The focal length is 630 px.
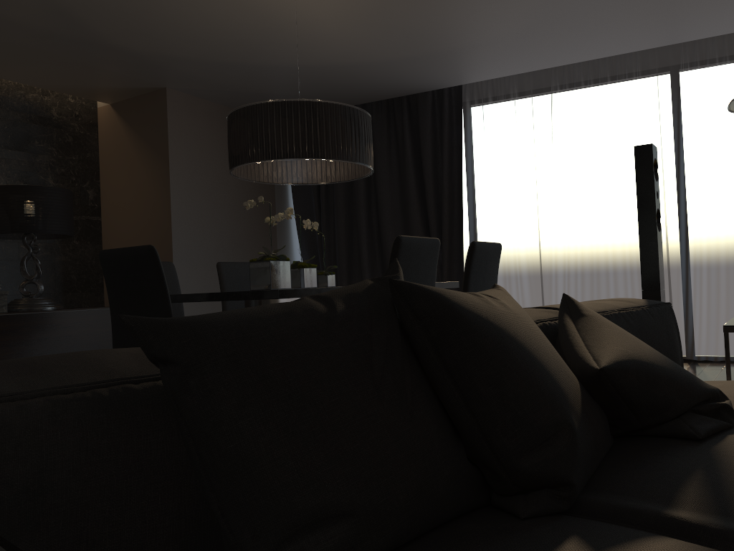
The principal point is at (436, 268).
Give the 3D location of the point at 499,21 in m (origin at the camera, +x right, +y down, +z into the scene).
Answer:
(0.43, -1.67, 4.27)

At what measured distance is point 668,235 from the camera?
5.30m

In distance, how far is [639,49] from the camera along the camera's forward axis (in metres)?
4.91

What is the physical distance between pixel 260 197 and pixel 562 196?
124 inches

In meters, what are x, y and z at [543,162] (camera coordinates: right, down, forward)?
(0.98, -0.97, 5.75)

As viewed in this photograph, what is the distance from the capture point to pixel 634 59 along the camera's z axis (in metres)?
5.43

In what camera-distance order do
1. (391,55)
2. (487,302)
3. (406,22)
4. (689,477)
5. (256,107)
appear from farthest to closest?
1. (391,55)
2. (406,22)
3. (256,107)
4. (487,302)
5. (689,477)

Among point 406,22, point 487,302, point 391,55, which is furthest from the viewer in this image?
point 391,55

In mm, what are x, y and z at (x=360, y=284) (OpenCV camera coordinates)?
(-120, 24, 1002)

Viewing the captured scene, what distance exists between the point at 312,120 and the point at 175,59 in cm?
212

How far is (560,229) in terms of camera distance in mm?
5684

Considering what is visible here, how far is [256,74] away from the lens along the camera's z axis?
16.7 ft

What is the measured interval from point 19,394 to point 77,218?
5.60 meters

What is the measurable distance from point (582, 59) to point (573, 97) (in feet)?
2.04

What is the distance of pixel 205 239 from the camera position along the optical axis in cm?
559

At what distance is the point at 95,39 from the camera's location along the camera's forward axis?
4.24 m

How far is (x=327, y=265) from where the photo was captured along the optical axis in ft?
21.1

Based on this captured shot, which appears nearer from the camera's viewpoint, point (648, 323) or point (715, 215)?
point (648, 323)

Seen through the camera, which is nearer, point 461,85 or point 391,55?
point 391,55

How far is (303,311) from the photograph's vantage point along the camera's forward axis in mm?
864

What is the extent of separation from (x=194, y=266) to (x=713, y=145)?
4474 mm

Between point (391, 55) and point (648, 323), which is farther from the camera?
point (391, 55)

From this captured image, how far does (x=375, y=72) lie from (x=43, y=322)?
3152mm
